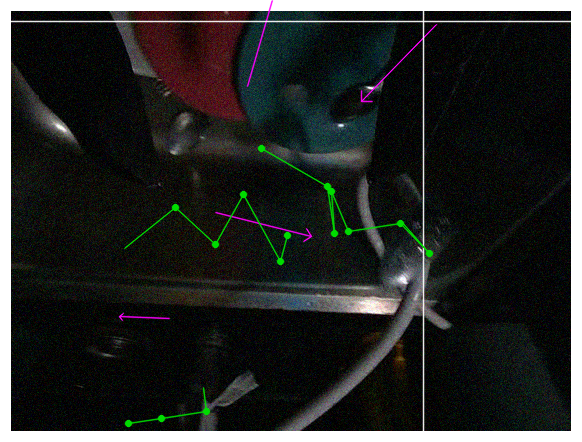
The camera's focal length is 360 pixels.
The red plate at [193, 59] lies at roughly 32.4 cm from the camera.
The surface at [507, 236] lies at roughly 31.0 cm from the camera.
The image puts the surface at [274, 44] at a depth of 32.9 cm.
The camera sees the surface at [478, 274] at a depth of 34.8 cm.
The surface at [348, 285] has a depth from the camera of 37.8 cm.
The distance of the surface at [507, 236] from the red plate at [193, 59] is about 32.4 cm.
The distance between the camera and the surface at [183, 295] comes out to 36.5 cm.
